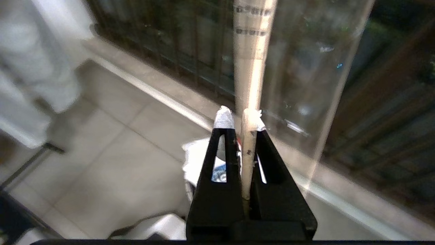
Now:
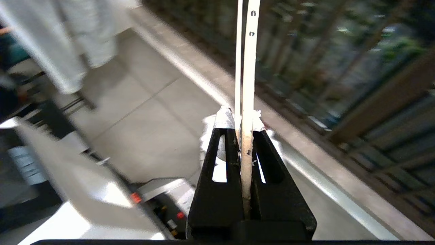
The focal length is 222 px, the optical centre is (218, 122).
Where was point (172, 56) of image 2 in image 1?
[138, 83]
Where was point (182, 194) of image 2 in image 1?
[174, 230]
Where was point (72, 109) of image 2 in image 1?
[40, 158]
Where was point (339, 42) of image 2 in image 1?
[302, 55]
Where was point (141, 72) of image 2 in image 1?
[110, 104]
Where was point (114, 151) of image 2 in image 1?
[94, 195]
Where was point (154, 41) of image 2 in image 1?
[117, 69]
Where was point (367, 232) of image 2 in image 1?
[363, 225]
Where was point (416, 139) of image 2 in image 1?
[391, 137]
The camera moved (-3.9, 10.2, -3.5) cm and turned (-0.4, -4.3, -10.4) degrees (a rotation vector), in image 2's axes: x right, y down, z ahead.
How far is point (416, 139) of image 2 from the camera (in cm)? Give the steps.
Match in image 1: (391, 137)
Lens distortion: small
Without the rotation = (391, 137) rotated by (0.4, 4.3, 10.4) degrees = (413, 171)
Shift in y = 171 - 139 = 32 px
Pixels from centre = 171 - 122 = 49 px
Depth = (focal length * move down - pixels from centre * move ahead) / shift = (222 * 10.2 - 49 * (-3.5)) / 32 = (2264.4 - (-171.5)) / 32 = 2435.9 / 32 = 76.1 cm
